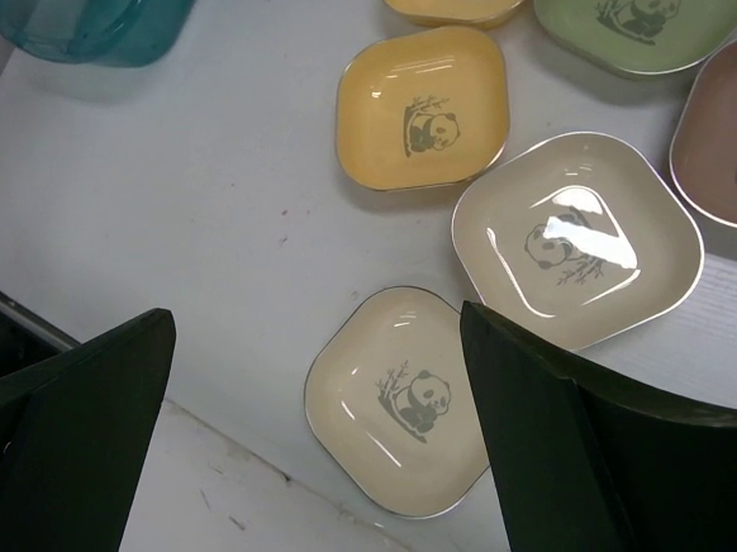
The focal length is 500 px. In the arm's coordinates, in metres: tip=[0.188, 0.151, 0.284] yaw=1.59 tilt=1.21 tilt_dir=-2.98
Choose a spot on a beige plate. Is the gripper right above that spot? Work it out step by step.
Beige plate: at (391, 413)
Spot straight below the gripper: (454, 373)
Gap right in the image ≈ -0.051 m
Gap up in the image ≈ -0.028 m
Image right, in the arm's axes = (cos(yaw), sin(yaw)) = (cos(1.59), sin(1.59)) = (-0.019, 1.000)
Image up, in the arm's axes = (-sin(yaw), cos(yaw)) = (-1.000, -0.019)
Move = gap right × image right + gap up × image up = -0.051 × (-0.019, 1.000) + (-0.028) × (-1.000, -0.019) = (0.029, -0.050) m
Goal = tip + move = (0.188, 0.151) + (0.029, -0.050) = (0.217, 0.101) m
Distance to move = √(0.029² + (-0.050)²) = 0.058 m
Lined up (within 0.02 m)? 0.058 ≥ 0.02, so no
